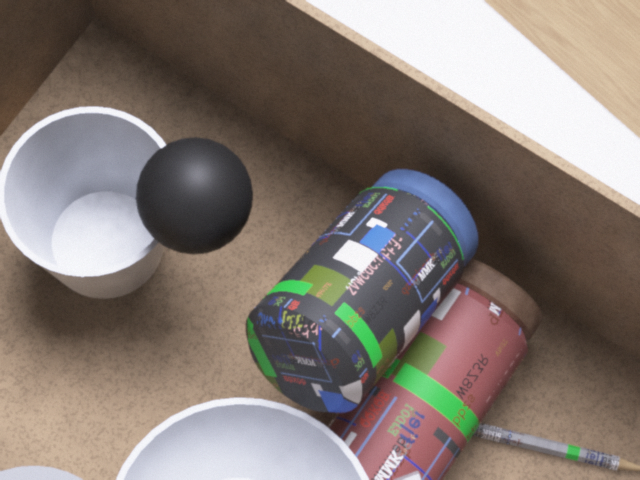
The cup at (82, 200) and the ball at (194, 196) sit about 15 cm from each other.
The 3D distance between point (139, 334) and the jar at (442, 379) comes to 18 cm.
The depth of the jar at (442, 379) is 84 cm.
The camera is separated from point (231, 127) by 95 cm.
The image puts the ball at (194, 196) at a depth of 80 cm.
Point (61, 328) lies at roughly 91 cm from the camera.
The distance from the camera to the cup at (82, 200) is 93 cm.
